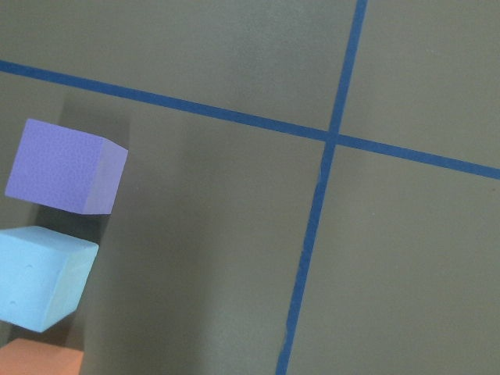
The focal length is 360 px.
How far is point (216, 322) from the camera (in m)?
0.329
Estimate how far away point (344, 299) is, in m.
0.335
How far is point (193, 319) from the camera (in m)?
0.328
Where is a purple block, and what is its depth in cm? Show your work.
Position in the image: (66, 166)
Edges: (57, 208), (77, 130)
Span in the image = √((77 - 57)² + (208 - 130)²) = 81 px
True span ≈ 6.0 cm
Distance = focal length × true span / span in the image = 360 × 6.0 / 81 = 26.7 cm
